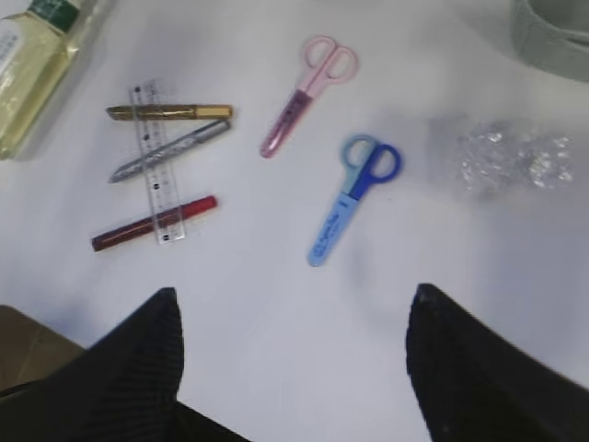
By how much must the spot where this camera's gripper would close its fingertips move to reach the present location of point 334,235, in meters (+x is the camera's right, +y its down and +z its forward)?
(0.034, 0.002, 0.268)

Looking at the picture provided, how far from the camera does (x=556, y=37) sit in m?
0.294

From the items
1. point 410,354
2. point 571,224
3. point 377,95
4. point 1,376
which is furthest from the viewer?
point 1,376

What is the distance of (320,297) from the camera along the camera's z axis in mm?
392

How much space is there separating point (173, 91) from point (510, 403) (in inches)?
17.27

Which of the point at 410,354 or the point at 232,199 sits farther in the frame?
the point at 232,199

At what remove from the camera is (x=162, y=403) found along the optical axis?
0.104 metres

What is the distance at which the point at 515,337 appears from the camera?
35.3 centimetres

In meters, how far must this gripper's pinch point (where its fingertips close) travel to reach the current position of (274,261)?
0.287

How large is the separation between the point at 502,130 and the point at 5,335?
1445 mm

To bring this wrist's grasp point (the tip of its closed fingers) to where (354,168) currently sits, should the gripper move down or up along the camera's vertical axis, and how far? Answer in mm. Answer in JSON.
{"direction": "up", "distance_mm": 56}

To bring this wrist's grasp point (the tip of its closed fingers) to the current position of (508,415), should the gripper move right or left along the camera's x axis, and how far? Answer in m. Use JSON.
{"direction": "right", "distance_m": 0.034}

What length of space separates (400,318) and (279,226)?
13.1cm

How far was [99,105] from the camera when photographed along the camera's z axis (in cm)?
47.4

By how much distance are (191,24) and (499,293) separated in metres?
0.379

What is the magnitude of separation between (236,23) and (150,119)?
0.127 meters

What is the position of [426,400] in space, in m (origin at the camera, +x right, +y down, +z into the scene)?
(0.030, 0.046, 0.106)

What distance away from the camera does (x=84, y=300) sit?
0.448 meters

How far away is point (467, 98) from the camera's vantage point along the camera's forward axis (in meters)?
0.384

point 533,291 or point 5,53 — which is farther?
point 5,53

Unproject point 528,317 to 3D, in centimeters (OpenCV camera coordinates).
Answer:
(18.0, 8.8, 35.2)

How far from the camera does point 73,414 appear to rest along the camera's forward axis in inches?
2.61

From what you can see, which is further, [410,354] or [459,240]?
[459,240]

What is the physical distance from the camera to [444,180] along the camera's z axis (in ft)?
1.246

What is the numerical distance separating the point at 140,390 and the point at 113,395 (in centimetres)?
1.3

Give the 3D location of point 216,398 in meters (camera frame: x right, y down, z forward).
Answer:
(-0.071, 0.173, 0.404)

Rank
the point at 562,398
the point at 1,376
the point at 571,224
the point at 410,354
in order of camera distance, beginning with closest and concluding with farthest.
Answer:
the point at 562,398, the point at 410,354, the point at 571,224, the point at 1,376
